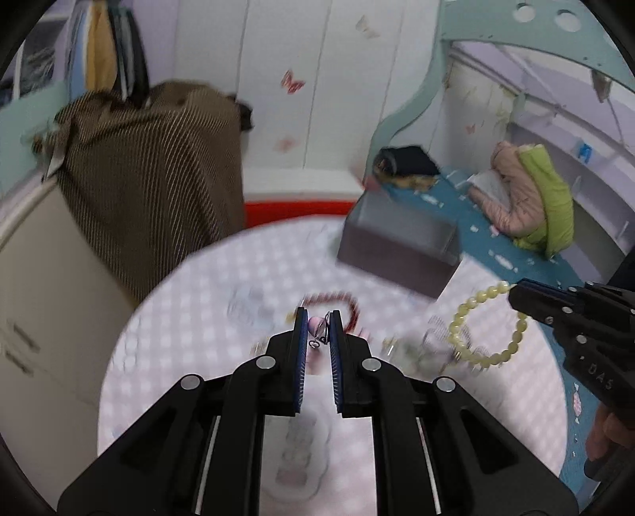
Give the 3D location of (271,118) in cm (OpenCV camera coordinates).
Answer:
(-24.3, -71.4, 111.0)

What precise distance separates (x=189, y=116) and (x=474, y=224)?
1.268 metres

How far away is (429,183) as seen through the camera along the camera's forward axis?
4.030ft

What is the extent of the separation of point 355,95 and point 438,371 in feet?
4.330

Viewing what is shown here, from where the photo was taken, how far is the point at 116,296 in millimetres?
699

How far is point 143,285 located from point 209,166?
0.487 m

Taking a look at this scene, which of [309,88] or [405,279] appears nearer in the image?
[405,279]

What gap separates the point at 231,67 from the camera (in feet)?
2.862

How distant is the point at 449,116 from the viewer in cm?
121.2

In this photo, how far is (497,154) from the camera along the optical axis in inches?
41.84

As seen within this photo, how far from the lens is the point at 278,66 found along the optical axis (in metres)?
0.927

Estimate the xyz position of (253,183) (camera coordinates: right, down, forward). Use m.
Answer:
(-0.312, -0.348, 1.125)

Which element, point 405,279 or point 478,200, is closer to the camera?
point 405,279

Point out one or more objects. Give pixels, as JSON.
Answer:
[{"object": "yellow bead bracelet", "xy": [490, 327]}, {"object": "small pink earring", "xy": [316, 326]}]

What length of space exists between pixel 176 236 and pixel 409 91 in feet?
4.505

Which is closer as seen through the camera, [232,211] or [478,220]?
[232,211]

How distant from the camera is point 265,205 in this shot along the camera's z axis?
1071mm

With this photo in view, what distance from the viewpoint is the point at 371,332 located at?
0.243 metres
